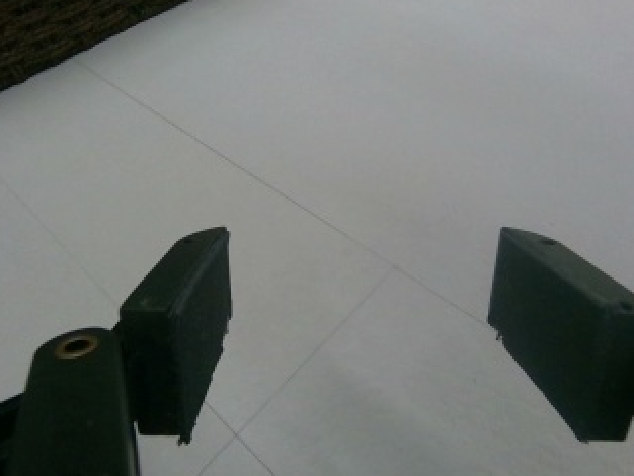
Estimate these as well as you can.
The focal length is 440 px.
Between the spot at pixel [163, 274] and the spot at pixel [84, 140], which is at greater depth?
I think the spot at pixel [84, 140].
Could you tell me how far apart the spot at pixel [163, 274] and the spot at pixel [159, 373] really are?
It comes to 1.8 cm.
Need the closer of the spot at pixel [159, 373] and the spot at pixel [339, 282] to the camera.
The spot at pixel [159, 373] is nearer the lens.
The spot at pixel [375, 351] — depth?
16.9 cm or so.
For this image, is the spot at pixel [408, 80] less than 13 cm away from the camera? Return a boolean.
False
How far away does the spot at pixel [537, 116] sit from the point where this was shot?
I'd say 24.2 cm.
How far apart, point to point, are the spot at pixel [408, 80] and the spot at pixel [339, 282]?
15.2 cm
